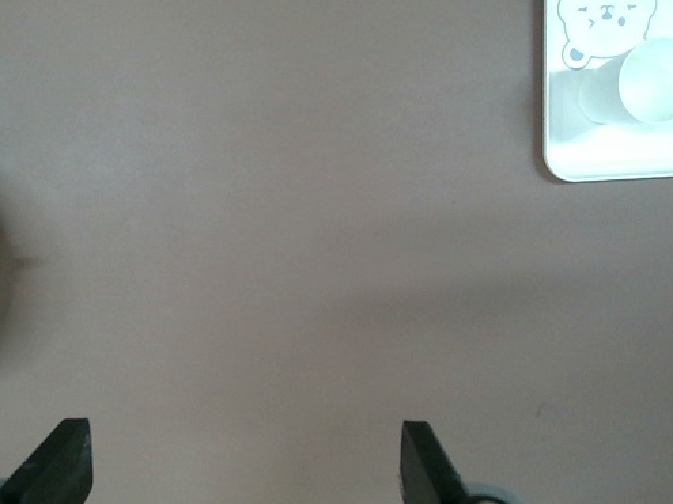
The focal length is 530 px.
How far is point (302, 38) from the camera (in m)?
0.539
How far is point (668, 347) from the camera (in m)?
0.586
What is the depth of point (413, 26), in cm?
53.9
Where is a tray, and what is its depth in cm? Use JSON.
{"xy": [605, 6], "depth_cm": 53.8}
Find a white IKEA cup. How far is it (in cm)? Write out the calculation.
Pixel: (650, 84)
Opposite edges: (641, 45), (641, 121)
Size in the image = 121 - 45 = 76 px
Physical size ≈ 6.9 cm
Depth = focal length × physical size / size in the image = 530 × 6.9 / 76 = 48.1 cm
